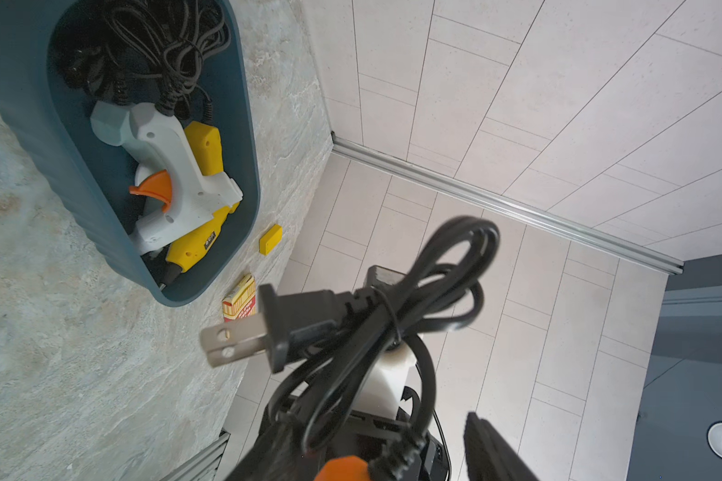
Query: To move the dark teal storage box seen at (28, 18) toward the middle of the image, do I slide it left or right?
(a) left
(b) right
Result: (b)
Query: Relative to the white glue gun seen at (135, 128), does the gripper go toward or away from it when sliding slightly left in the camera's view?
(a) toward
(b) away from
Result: (a)
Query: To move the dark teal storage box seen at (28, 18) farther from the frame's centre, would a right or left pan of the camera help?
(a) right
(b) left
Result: (a)
